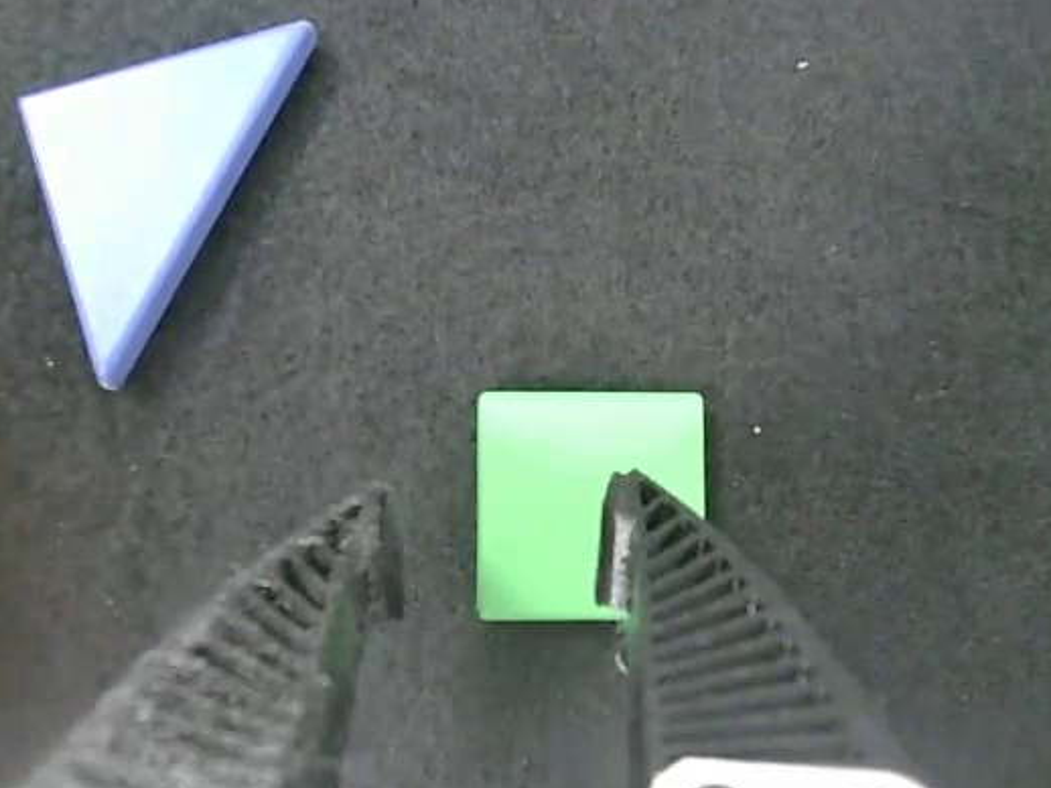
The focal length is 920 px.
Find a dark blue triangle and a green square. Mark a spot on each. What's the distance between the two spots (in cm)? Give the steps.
Dark blue triangle: pixel (159, 173), depth ≈ 14.7 cm
Green square: pixel (579, 478), depth ≈ 14.4 cm
Difference in the image plane ≈ 8.2 cm
Depth difference = 14.7 − 14.4 = 0.3 cm
Straight-line distance = √(difference in the image plane² + depth difference²) = √(8.2² + 0.3²) = 8.2 cm
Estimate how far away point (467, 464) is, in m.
0.15
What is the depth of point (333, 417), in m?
0.15
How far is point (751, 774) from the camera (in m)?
0.08
